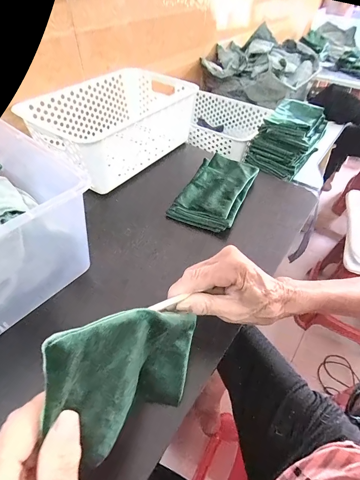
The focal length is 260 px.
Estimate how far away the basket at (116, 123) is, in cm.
53.8
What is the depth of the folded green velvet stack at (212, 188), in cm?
46.7
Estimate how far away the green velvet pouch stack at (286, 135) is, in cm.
61.5
